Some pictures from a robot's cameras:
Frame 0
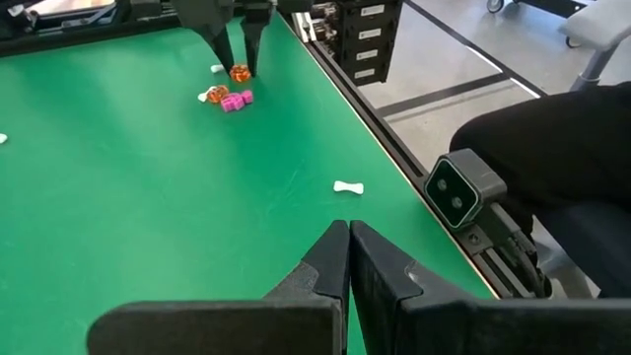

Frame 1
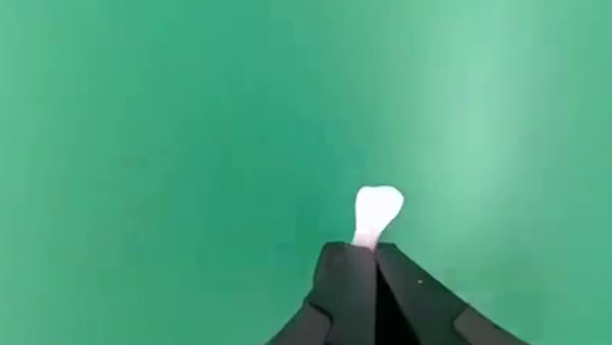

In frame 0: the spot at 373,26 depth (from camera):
58 centimetres.
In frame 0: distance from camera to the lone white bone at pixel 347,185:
28 centimetres.
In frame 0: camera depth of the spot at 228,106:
34 centimetres.
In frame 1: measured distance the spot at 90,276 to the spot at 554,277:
13 centimetres.
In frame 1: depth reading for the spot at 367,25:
14 centimetres.
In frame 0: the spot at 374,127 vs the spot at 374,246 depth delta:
25 centimetres.
